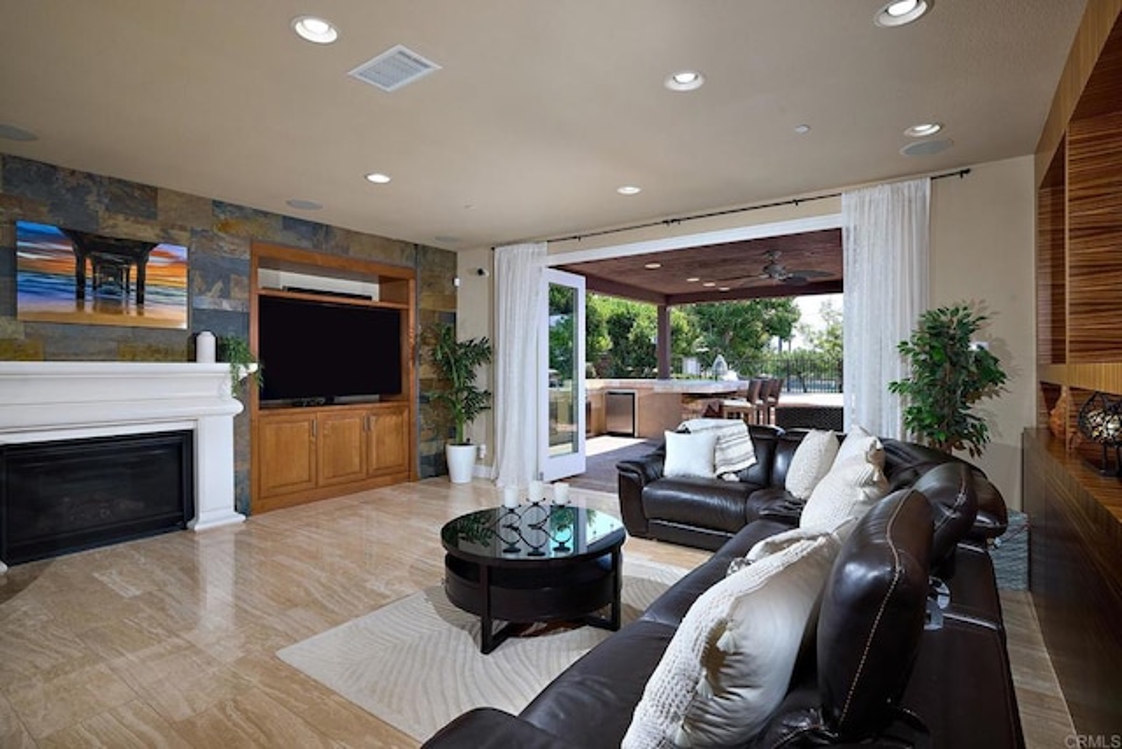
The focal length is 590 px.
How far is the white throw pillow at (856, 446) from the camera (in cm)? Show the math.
Edge pixels: (834, 459), (884, 459)
Physical span ≈ 26.6 cm
Apparent span = 884 - 834 = 50 px
Depth = focal length * physical span / apparent span = 590 * 26.6 / 50 = 313.9 cm
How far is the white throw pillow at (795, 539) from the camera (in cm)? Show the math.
Edge pixels: (745, 556), (836, 533)
Physical span ≈ 25.0 cm
Apparent span = sqrt((836 - 745)^2 + (556 - 533)^2) = 94 px
Depth = focal length * physical span / apparent span = 590 * 25.0 / 94 = 156.9 cm
